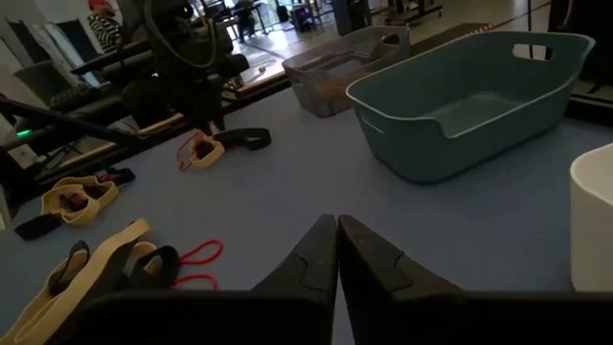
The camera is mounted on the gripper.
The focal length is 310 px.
To slide the teal basket at (456, 103) toward the centre of the photo, which side of it should you push on, right or left?
Right
Gust hitting the teal basket at (456, 103) on its outward-facing side: would it move left or right in the photo?
Left
A person stands in front of the camera, facing it. Which of their hands, right or left, is farther from the white basket at (592, 166)?
Right
